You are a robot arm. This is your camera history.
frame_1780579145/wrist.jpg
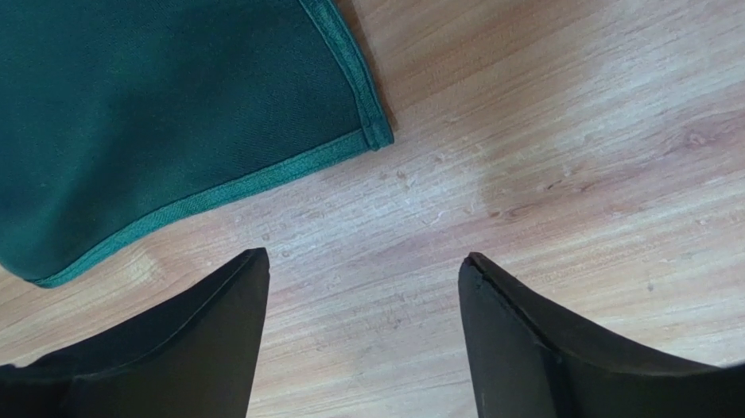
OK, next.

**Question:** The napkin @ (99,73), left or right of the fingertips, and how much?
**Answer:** Something like 8.9cm left.

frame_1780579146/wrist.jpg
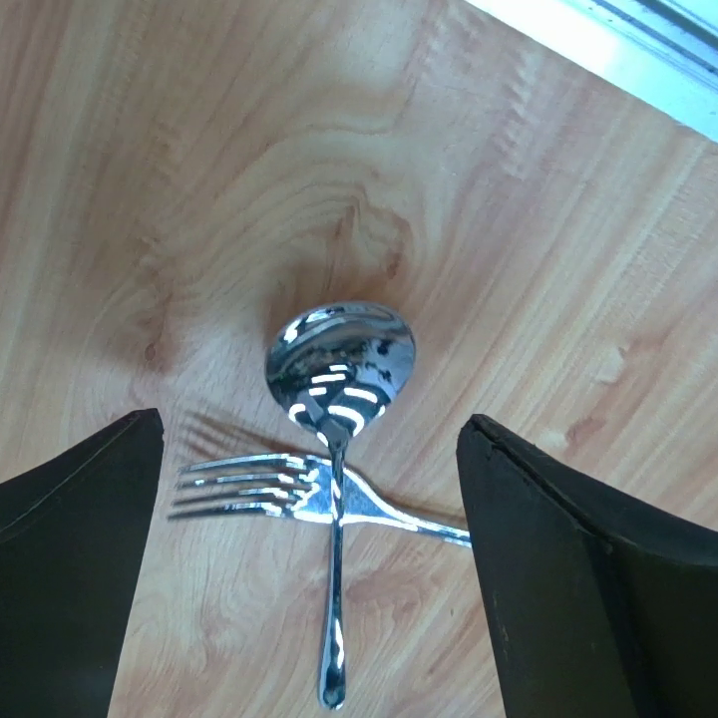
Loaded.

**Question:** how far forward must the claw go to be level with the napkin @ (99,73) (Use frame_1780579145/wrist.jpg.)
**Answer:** Close to 6.3cm.

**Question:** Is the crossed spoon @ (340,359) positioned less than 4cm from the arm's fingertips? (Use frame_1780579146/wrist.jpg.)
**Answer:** yes

